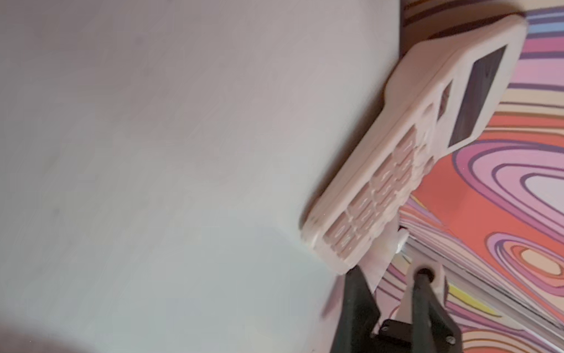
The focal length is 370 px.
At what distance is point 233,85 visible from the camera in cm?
9.1

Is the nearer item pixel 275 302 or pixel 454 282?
pixel 275 302

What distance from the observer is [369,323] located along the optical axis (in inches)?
13.18

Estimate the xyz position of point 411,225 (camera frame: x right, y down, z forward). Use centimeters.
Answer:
(23.4, 8.4, 64.7)

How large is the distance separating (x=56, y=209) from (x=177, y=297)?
5.4 cm

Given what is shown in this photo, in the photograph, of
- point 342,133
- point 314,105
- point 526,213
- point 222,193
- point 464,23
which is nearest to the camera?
point 222,193

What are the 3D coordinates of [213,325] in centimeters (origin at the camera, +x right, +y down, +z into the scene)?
(-2.6, 5.5, 14.5)

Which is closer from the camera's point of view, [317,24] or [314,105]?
[317,24]

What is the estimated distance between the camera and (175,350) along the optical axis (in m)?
0.13

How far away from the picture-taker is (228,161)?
0.10 m

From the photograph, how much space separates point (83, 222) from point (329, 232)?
4.73 inches

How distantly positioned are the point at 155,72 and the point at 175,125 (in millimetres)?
13

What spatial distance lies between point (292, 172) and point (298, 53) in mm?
47

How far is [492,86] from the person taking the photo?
207 millimetres

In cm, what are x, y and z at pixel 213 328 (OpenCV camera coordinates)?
(-2.6, 5.6, 14.5)

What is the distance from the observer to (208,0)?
0.07 metres

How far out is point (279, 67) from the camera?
0.10 metres

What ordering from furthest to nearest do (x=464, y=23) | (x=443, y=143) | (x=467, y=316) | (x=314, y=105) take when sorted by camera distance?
(x=467, y=316) > (x=443, y=143) > (x=464, y=23) > (x=314, y=105)

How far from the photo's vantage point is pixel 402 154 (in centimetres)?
18.1

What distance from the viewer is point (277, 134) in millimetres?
118

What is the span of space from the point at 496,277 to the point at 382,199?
21.12 inches

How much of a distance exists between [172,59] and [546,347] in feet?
2.65

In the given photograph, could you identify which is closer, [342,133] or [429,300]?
[342,133]
